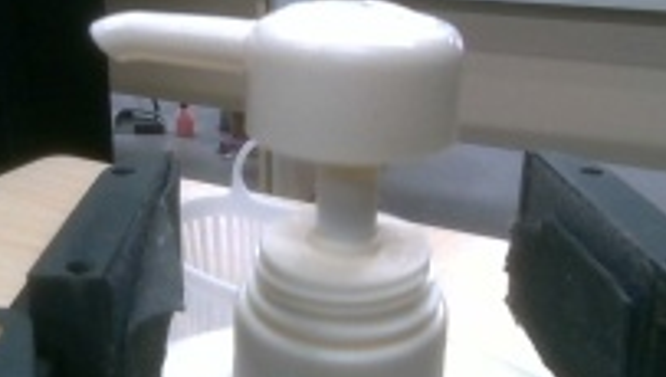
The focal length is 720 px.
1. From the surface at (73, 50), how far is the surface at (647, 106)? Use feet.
4.1 ft
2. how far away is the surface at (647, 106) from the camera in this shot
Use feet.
5.2 ft
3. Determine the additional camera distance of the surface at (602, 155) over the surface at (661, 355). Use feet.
5.2 ft
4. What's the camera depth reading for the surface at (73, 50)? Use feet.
5.0 ft
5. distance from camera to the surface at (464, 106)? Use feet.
5.6 ft
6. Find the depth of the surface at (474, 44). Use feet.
5.4 ft
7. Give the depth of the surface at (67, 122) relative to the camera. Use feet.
5.2 ft
